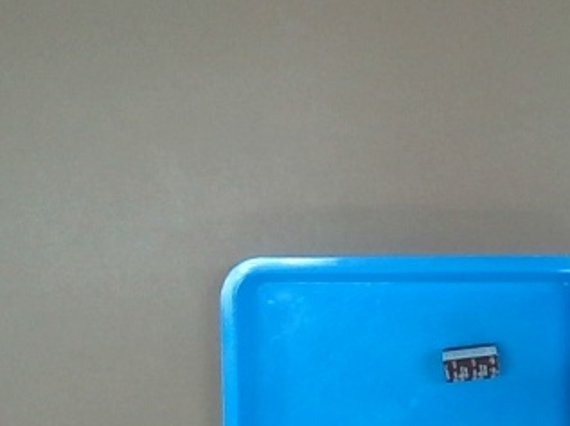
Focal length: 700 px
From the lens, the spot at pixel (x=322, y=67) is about 0.632 m away.
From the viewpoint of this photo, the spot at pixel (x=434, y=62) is 0.614 m away.
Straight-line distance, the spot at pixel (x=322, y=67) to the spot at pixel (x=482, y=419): 0.343 m.
